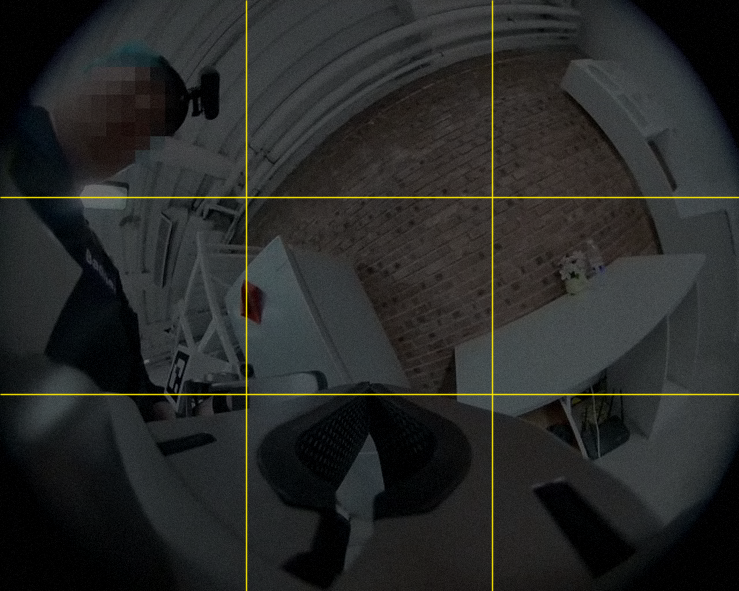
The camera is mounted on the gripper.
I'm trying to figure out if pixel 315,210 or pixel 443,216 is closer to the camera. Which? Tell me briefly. Pixel 443,216 is the nearer one.
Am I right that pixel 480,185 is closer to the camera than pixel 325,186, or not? Yep
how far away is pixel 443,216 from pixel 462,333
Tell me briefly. I'd say 66.2 cm.
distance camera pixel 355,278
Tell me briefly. Its depth is about 102.1 cm.
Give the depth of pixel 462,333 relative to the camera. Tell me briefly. Around 90.3 cm.
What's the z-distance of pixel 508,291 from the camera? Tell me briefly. It's about 78.8 cm away.
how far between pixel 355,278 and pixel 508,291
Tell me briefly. Approximately 86.4 cm.
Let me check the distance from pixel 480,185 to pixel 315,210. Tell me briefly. approx 109.4 cm
